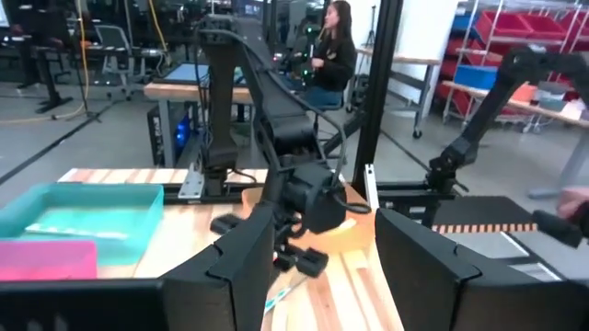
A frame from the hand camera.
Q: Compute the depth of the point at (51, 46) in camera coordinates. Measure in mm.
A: Depth: 3345 mm.
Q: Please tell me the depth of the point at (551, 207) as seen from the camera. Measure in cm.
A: I'd say 266.3 cm.
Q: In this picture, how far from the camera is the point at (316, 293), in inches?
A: It's about 19.7 in away.
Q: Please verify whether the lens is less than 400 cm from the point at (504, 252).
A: yes
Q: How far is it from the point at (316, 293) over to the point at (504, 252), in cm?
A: ~211.4 cm
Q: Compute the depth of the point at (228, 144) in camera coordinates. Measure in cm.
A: Its depth is about 65.7 cm.
